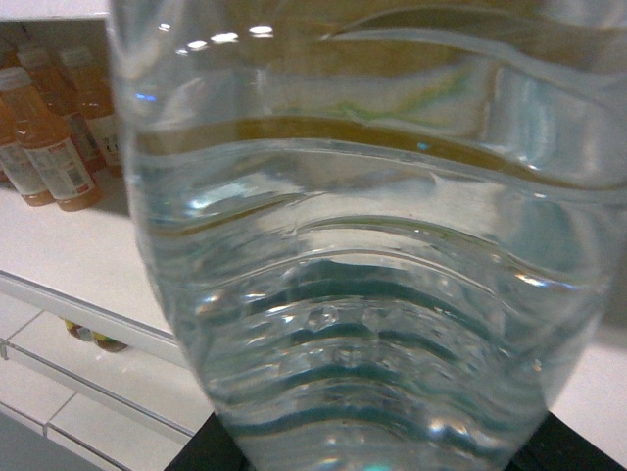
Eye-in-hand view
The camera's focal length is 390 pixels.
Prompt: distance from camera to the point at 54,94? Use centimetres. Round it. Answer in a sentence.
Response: From where the picture was taken, the point at 54,94 is about 59 centimetres away.

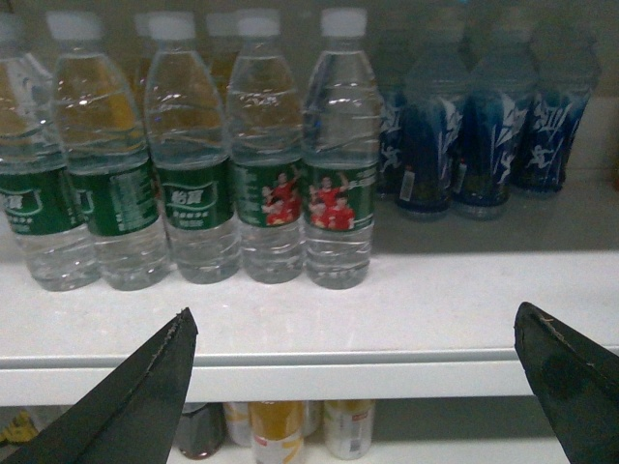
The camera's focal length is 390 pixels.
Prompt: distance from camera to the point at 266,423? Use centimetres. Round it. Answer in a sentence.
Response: From where the picture was taken, the point at 266,423 is about 43 centimetres away.

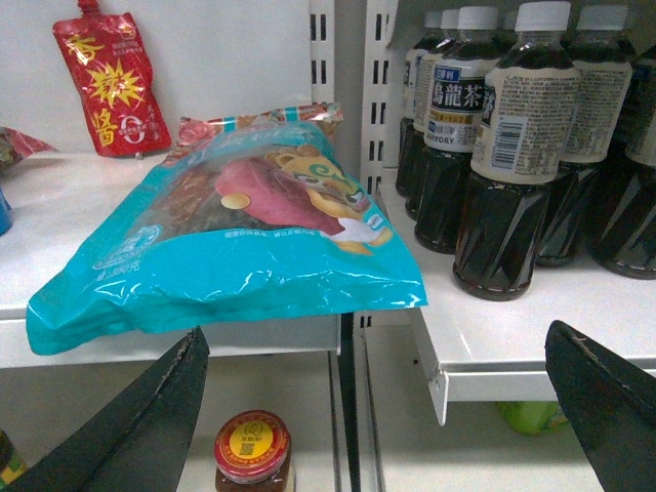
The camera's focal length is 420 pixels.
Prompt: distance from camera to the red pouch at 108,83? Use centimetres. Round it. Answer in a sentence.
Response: From where the picture was taken, the red pouch at 108,83 is about 47 centimetres away.

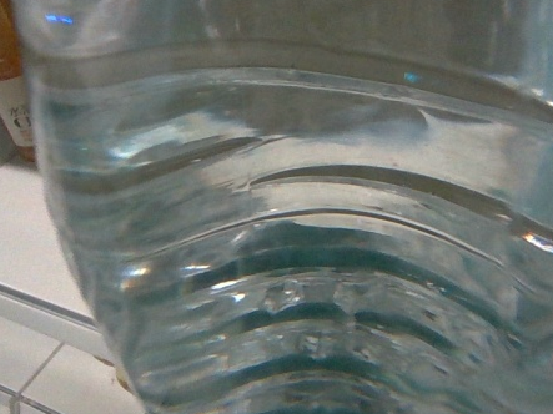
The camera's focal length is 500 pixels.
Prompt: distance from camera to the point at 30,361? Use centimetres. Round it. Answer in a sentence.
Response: From where the picture was taken, the point at 30,361 is about 73 centimetres away.

